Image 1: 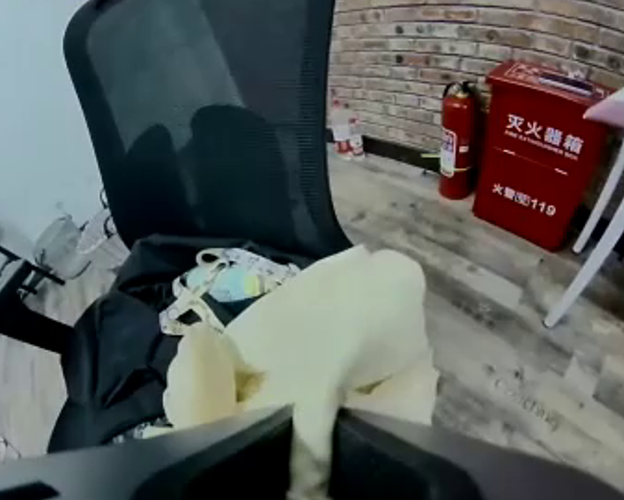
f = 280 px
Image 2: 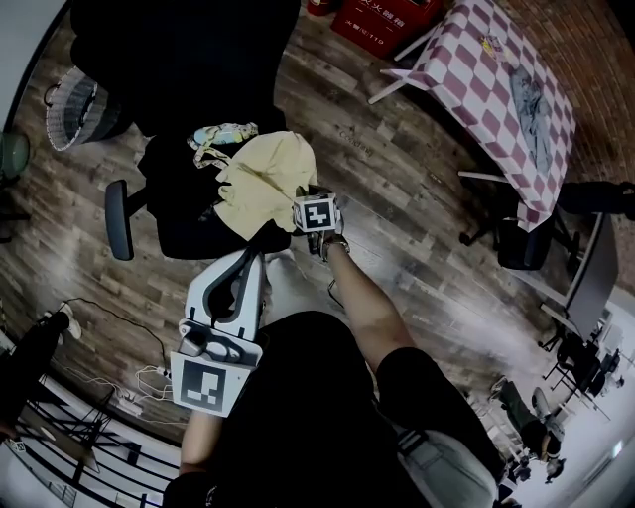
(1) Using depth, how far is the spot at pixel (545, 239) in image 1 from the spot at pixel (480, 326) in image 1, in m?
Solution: ~0.393 m
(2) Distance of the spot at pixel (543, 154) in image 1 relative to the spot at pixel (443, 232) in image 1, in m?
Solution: ~0.418 m
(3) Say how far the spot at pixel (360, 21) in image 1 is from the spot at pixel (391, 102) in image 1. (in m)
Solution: ~0.356 m
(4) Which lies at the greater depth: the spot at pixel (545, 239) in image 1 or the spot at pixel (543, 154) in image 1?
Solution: the spot at pixel (545, 239) in image 1
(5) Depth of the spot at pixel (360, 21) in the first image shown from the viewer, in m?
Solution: ~0.949 m
